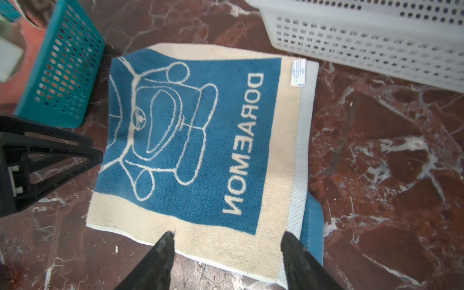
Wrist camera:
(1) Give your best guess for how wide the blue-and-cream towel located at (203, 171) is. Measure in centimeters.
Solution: 34.7cm
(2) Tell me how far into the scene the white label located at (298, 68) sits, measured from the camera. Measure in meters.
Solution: 0.260m
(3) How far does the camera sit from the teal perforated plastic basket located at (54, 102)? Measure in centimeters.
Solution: 27.4cm
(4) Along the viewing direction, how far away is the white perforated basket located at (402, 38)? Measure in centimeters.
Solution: 16.6cm
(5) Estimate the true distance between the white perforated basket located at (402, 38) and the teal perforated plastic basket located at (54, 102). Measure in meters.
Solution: 0.482m
